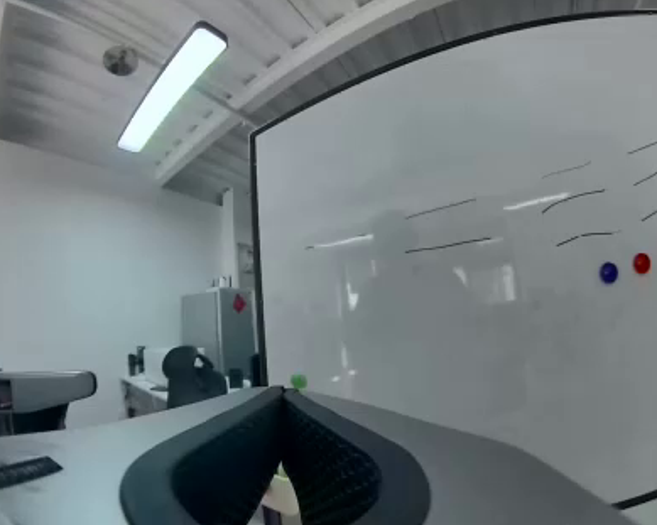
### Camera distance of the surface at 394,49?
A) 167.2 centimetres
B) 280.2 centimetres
A

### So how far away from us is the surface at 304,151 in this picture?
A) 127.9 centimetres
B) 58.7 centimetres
B

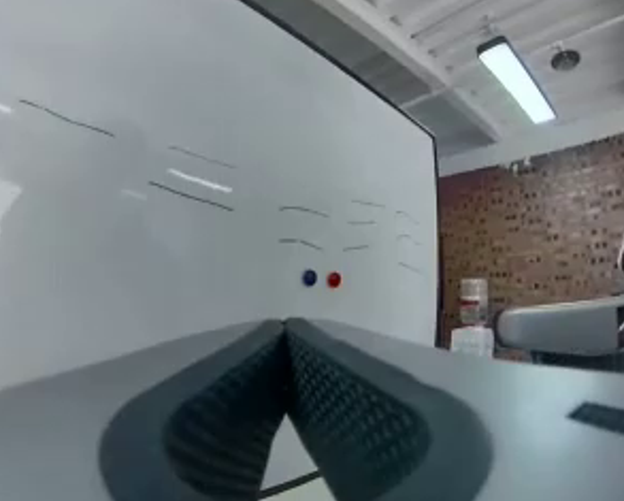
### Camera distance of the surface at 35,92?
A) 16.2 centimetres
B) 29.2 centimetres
B

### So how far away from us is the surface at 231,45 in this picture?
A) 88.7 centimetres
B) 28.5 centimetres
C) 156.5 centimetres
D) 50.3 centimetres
D

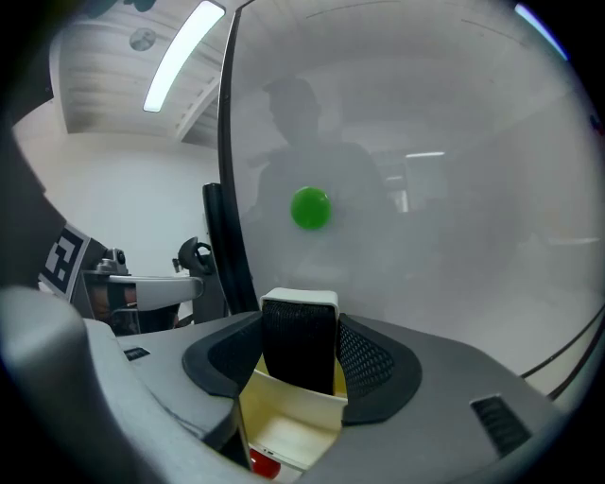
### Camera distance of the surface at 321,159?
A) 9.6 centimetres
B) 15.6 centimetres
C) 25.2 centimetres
A

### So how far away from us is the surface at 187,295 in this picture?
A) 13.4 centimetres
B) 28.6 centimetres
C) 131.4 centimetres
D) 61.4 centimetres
A

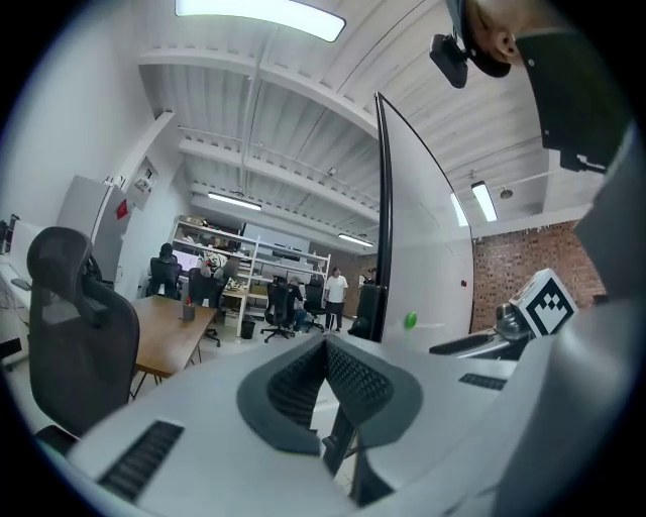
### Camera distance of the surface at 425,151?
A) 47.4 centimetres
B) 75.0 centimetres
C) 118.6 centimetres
A

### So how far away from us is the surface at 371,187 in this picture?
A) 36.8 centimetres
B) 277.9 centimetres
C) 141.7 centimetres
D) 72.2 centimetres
B

